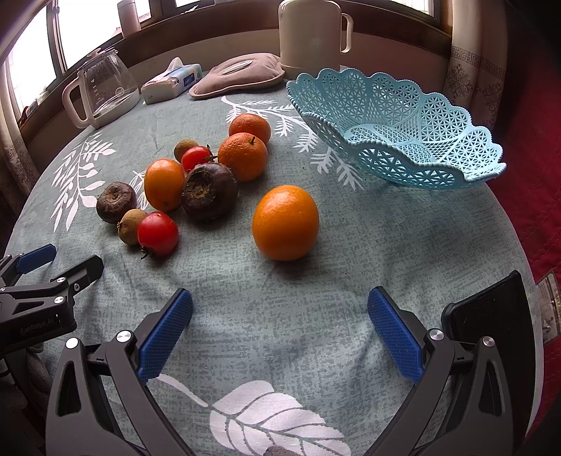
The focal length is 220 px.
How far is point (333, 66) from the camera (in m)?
0.320
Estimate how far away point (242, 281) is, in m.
0.117
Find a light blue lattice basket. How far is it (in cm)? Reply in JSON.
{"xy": [404, 135], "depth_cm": 20.3}
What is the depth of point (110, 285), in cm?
11.6
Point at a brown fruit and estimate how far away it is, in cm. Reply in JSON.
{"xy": [184, 145], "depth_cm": 17.7}
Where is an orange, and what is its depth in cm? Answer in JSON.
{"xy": [285, 227], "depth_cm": 10.7}
